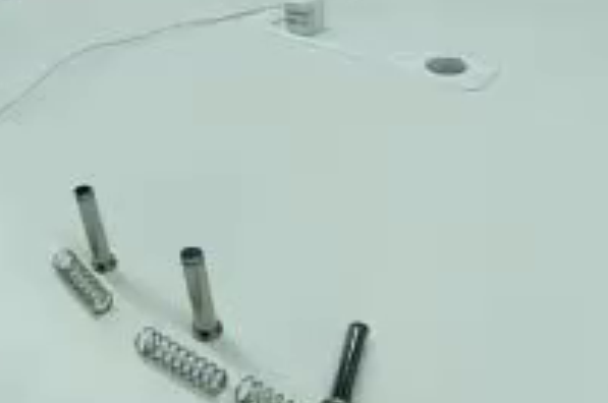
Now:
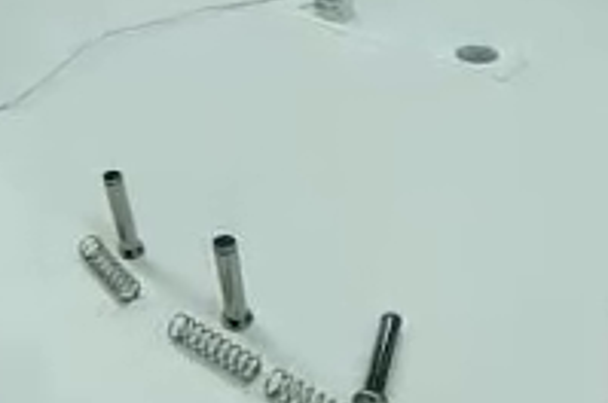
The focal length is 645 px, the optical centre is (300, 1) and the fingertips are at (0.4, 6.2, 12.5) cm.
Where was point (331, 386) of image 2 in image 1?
[300, 393]
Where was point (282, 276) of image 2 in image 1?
[256, 285]
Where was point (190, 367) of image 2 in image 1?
[159, 379]
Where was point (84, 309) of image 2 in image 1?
[58, 322]
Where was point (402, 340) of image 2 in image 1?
[369, 348]
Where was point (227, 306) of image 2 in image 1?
[197, 318]
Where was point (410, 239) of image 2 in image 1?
[382, 249]
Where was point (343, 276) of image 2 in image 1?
[317, 283]
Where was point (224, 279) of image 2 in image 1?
[193, 291]
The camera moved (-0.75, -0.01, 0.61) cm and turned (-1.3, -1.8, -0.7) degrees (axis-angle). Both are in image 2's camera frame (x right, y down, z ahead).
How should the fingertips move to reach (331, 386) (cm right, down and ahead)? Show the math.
Match in image 1: (300, 393)
Lens distortion: too large to triangulate
Estimated depth ~ 26.7 cm
Right of the camera ~ 1.5 cm
Down from the camera ~ 18.3 cm
From the fingertips = (right, down, depth) - fingertips = (1.5, 18.3, 26.7) - (0.4, 6.2, 12.5) = (1.1, 12.1, 14.2) cm
Would the fingertips close on that exact spot? no
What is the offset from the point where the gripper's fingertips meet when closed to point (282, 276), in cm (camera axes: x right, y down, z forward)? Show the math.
Match in image 1: (256, 285)
Lens distortion: too large to triangulate
Estimated depth ~ 34.2 cm
Right of the camera ~ -1.0 cm
Down from the camera ~ 15.6 cm
From the fingertips = (right, down, depth) - fingertips = (-1.0, 15.6, 34.2) - (0.4, 6.2, 12.5) = (-1.4, 9.4, 21.7) cm
Would the fingertips close on that exact spot? no
